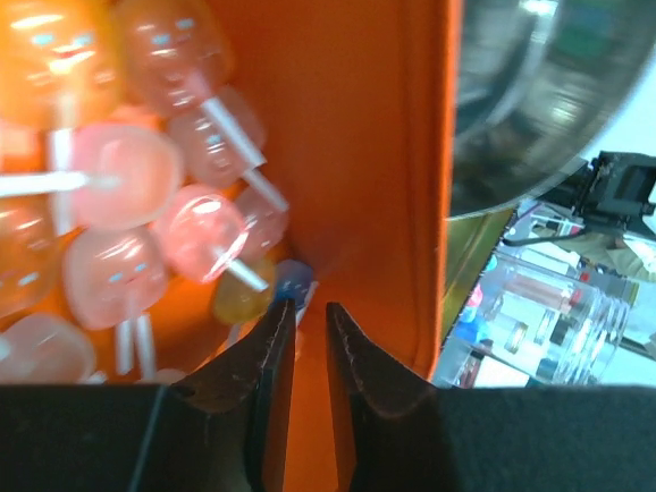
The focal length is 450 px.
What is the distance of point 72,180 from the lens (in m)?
0.080

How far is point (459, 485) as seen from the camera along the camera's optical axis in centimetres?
2.9

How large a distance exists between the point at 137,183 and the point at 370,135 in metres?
0.053

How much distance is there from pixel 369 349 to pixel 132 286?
55 mm

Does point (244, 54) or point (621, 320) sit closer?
point (244, 54)

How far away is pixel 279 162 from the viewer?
0.125 m

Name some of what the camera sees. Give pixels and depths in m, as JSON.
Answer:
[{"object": "orange tray", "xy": [368, 151], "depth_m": 0.110}]

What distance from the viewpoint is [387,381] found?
80 millimetres

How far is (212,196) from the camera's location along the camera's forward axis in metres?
0.111

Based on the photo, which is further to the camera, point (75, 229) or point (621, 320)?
point (621, 320)

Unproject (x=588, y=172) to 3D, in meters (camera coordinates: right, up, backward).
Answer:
(0.298, 0.084, -0.517)

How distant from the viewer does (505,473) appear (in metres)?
0.030

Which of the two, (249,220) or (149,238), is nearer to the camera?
(149,238)

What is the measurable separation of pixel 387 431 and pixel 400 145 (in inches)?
2.91

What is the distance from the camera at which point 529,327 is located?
25.8cm

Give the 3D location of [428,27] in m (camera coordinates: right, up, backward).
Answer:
(0.018, 0.040, -0.083)

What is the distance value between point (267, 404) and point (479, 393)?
0.047 metres

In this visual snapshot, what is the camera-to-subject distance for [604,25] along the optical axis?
190 millimetres
